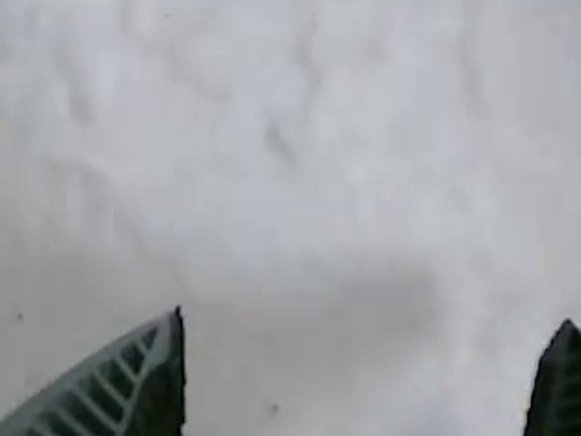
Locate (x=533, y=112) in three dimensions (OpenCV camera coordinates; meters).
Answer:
(0.038, -0.017, 0.136)

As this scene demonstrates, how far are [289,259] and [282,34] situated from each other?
3.8 cm

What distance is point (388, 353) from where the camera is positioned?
13.9cm

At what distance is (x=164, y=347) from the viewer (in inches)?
4.55

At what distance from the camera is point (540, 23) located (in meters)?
0.14

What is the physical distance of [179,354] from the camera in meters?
0.12

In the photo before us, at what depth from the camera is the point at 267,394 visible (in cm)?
14.2

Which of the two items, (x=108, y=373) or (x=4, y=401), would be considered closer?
(x=108, y=373)

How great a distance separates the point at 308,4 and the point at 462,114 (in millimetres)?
31

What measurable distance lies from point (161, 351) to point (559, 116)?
7.1 centimetres

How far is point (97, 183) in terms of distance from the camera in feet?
0.47

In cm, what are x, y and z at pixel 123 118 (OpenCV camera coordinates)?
(-2.9, -1.7, 14.4)

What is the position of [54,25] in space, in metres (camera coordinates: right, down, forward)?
(-0.041, -0.034, 0.145)

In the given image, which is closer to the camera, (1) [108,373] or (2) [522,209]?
(1) [108,373]

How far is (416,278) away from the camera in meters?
0.14

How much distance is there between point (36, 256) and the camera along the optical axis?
146mm

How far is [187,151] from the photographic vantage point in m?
0.14

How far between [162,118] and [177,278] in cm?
2.7
